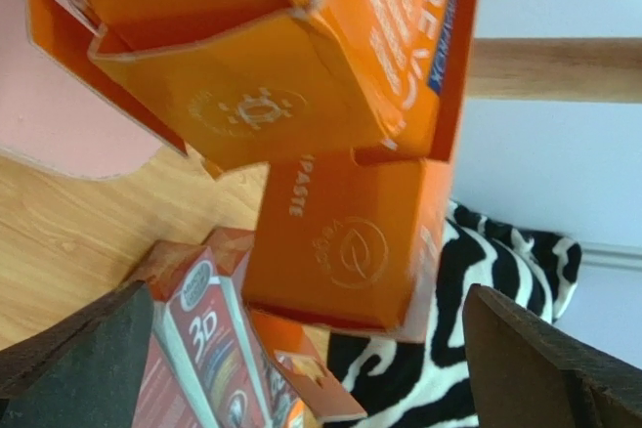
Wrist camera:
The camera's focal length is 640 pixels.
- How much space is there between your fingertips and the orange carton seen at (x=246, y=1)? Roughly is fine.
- 9 centimeters.
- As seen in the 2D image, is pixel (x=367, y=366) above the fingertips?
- No.
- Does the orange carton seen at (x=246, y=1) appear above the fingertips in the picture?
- Yes.
